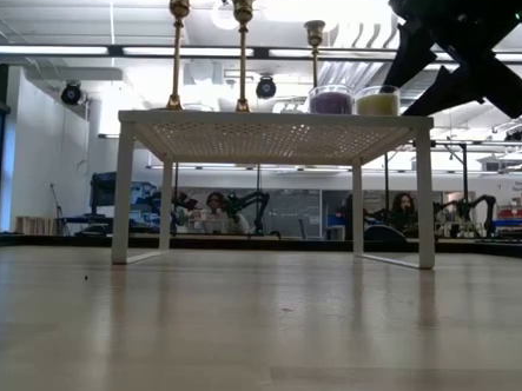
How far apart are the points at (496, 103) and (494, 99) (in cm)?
0.7
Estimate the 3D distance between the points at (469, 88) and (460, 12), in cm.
7.6
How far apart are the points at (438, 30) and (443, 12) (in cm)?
9.4
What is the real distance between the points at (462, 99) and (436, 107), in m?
0.02
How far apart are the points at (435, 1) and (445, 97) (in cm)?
10.3
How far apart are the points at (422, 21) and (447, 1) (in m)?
0.03
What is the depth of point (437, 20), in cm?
33.4
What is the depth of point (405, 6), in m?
0.36
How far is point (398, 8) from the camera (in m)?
0.42
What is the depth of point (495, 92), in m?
0.32
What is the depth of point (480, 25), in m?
0.33
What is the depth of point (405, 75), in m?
0.44
